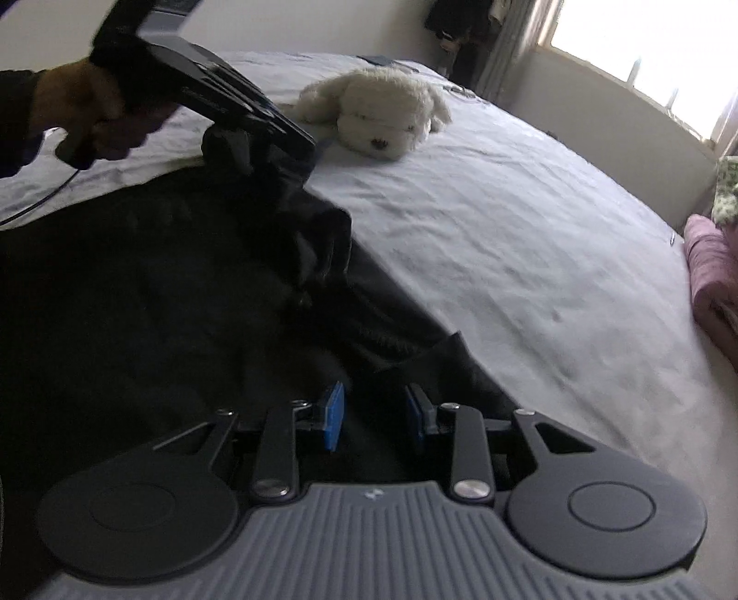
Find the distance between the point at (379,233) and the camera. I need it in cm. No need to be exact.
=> Approximately 30 cm.
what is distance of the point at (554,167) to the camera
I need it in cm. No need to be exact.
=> Approximately 69 cm.
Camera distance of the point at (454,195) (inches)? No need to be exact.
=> Approximately 16 in.
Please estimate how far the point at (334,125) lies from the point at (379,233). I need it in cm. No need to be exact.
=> Approximately 29 cm.
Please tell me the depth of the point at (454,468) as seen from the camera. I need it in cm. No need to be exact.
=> Approximately 6 cm.
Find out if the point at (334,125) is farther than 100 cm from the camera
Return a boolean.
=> False
